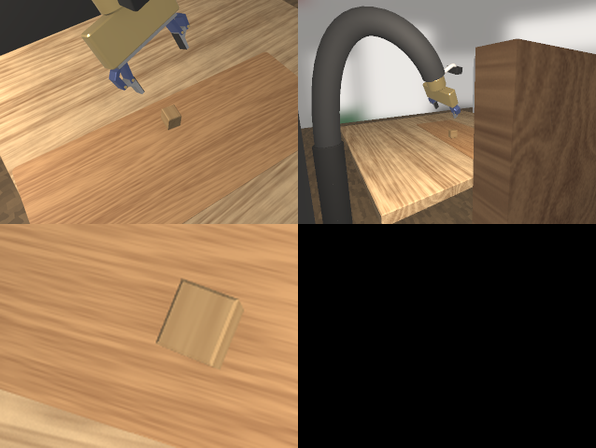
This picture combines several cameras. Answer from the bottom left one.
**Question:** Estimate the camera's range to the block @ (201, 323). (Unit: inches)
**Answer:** 8.8in

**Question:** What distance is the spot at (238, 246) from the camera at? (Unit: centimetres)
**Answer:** 25.4cm

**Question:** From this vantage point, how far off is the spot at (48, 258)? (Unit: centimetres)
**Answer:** 27.5cm

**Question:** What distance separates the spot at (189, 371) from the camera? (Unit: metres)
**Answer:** 0.253m

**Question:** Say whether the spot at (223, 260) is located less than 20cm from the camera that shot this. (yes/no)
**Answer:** no

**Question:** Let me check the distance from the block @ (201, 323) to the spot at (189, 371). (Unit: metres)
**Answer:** 0.036m

